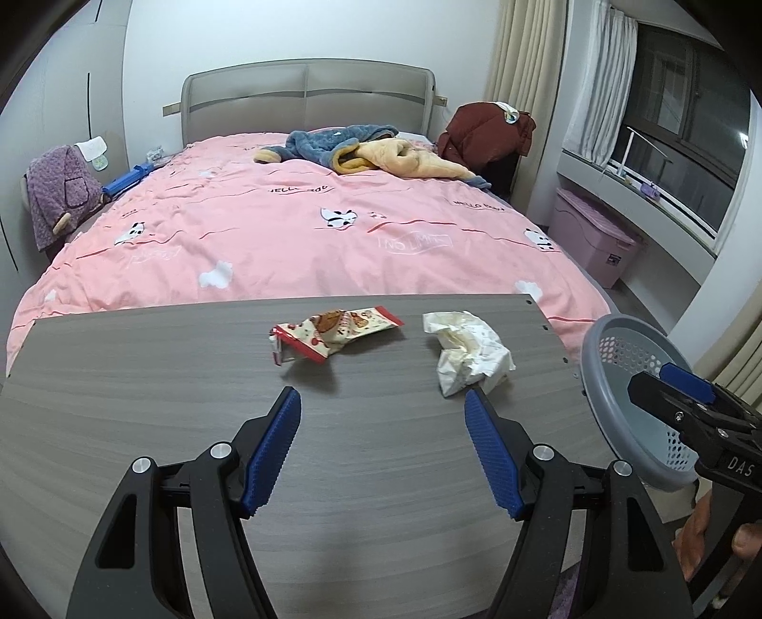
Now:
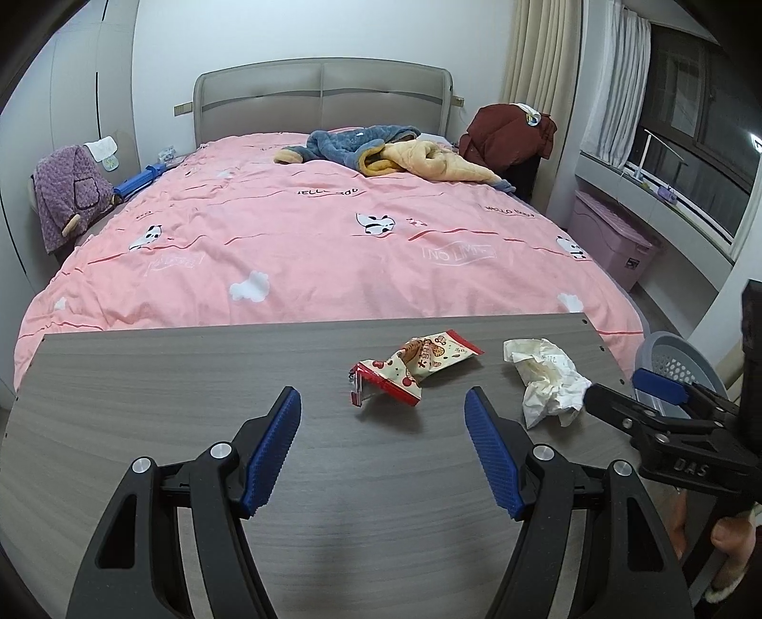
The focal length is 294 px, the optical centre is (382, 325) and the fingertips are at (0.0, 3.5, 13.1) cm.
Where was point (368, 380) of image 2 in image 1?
[286, 342]
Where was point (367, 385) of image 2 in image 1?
[288, 348]
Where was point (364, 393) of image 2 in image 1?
[285, 354]
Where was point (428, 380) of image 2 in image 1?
[348, 348]
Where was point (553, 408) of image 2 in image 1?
[467, 375]
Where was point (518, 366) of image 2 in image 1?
[439, 337]
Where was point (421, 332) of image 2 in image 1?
[351, 307]
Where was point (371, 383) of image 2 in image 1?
[290, 346]
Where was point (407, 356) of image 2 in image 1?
[324, 324]
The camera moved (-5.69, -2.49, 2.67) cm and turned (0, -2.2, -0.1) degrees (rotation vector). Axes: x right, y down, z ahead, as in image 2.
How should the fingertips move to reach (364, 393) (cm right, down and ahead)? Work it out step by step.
In image 1: (285, 354)
Lens distortion: small
Without the rotation = (285, 354) rotated by (0, 2.2, 0.1) degrees = (297, 354)
Parallax in x = 297 - 364 = -67 px
Pixels from centre = 297 - 382 = -85 px
Depth = (focal length * move right - pixels from centre * move ahead) / parallax = (294 * (-5.69) - (-85) * 2.67) / (-67) = (-1672.86 - (-226.95)) / (-67) = -1445.91 / (-67) = 21.6 cm
Right of the camera ≈ -1.4 cm
Down from the camera ≈ 5.1 cm
Offset = (right, down, depth) - fingertips = (-1.4, 5.1, 21.6) - (0.0, 3.5, 13.1) = (-1.4, 1.6, 8.5) cm
If I closed now, would that point be between the fingertips? no
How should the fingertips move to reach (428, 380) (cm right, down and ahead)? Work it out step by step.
In image 1: (348, 348)
Lens distortion: small
Without the rotation = (348, 348) rotated by (0, 2.2, 0.1) degrees = (359, 348)
Parallax in x = 359 - 428 = -69 px
Pixels from centre = 359 - 382 = -23 px
Depth = (focal length * move right - pixels from centre * move ahead) / parallax = (294 * (-5.69) - (-23) * 2.67) / (-69) = (-1672.86 - (-61.41)) / (-69) = -1611.45 / (-69) = 23.4 cm
Right of the camera ≈ 3.7 cm
Down from the camera ≈ 4.5 cm
Offset = (right, down, depth) - fingertips = (3.7, 4.5, 23.4) - (0.0, 3.5, 13.1) = (3.7, 1.0, 10.3) cm
If I closed now, would that point be between the fingertips? no
